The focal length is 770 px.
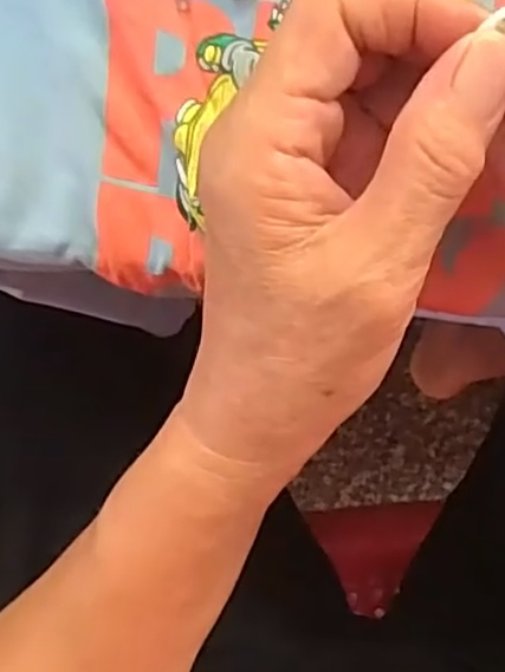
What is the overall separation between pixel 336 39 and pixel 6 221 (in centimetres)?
13.4

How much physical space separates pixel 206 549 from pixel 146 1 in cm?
17.1

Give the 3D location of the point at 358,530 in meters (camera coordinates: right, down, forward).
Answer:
(0.078, 0.140, 0.541)

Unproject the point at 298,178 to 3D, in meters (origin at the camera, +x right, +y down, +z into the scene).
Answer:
(0.012, -0.037, 0.183)

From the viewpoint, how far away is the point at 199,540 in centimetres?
23.1

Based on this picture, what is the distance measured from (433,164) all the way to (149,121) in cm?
11.0

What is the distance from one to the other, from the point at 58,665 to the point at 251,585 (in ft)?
0.69

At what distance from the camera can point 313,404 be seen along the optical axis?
199 millimetres

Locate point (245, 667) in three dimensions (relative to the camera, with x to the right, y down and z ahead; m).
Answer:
(-0.002, 0.186, 0.432)

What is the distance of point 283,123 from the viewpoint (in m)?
0.18

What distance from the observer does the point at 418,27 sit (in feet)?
0.58

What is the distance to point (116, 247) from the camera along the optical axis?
0.846 ft

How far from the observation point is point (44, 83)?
0.25 meters

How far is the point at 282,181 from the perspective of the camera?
18.2cm

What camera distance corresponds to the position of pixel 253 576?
1.471ft

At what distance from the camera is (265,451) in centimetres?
21.2
